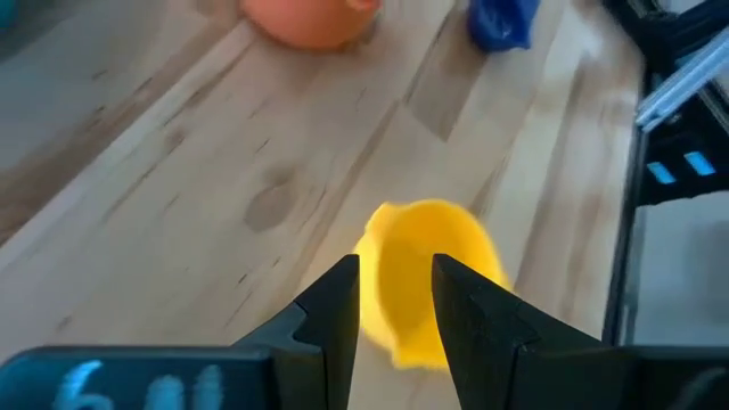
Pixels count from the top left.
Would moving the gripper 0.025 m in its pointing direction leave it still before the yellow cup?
yes
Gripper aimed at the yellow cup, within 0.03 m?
yes
